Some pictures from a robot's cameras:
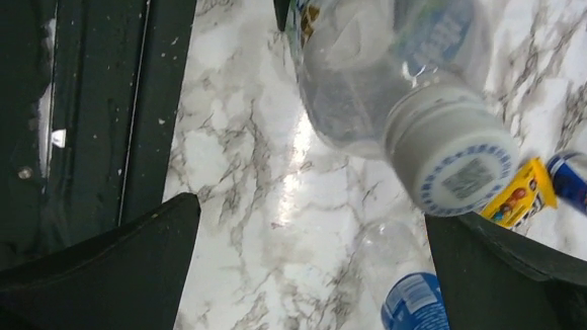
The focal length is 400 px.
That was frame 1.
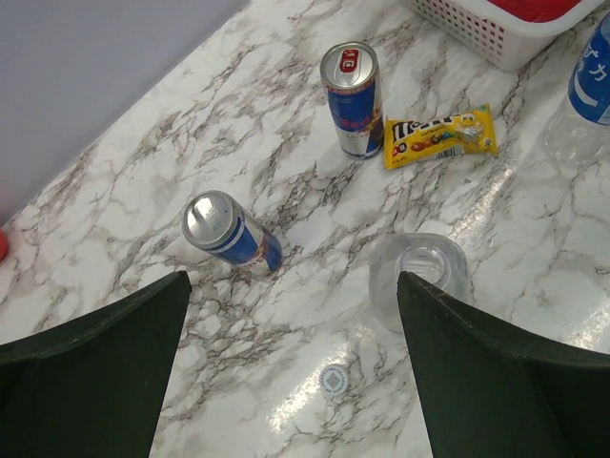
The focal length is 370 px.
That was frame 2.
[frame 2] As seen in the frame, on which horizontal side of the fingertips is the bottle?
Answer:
right
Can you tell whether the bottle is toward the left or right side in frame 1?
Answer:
right
